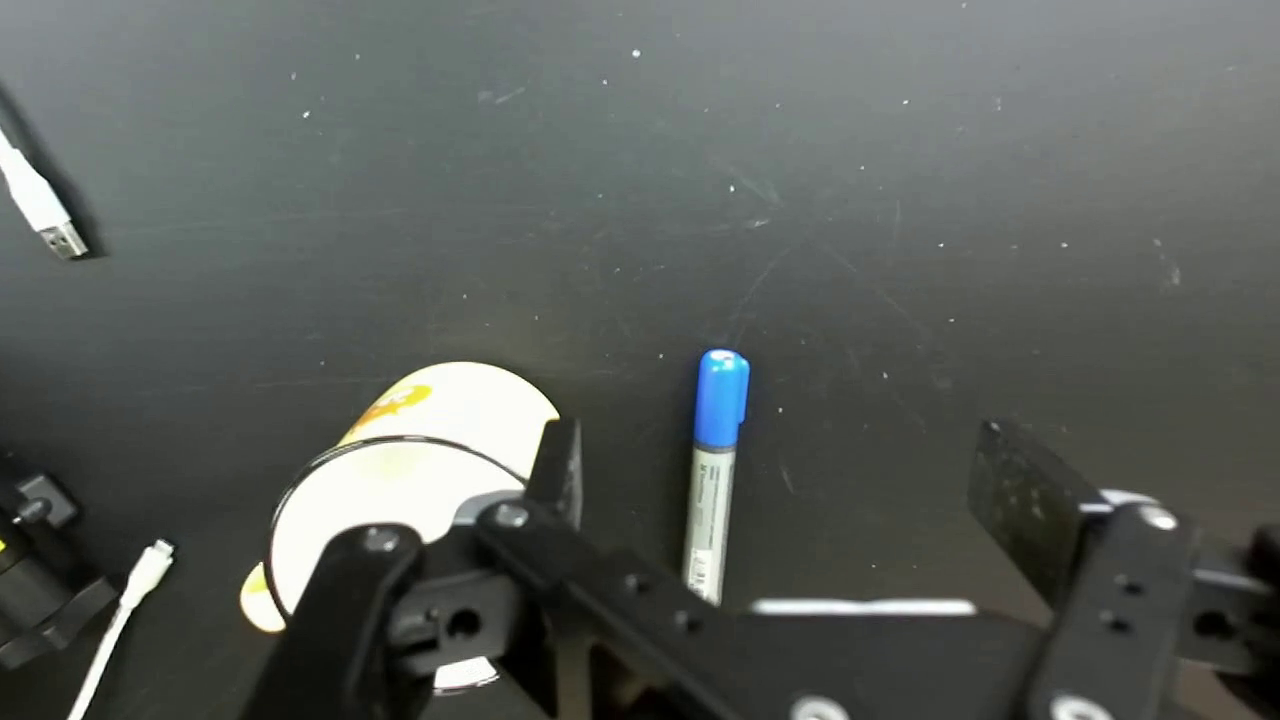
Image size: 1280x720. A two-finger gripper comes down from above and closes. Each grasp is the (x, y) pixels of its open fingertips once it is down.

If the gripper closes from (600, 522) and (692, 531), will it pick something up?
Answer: No

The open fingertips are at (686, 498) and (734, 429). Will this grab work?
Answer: No

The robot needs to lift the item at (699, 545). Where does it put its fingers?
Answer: [[666, 463], [754, 465]]

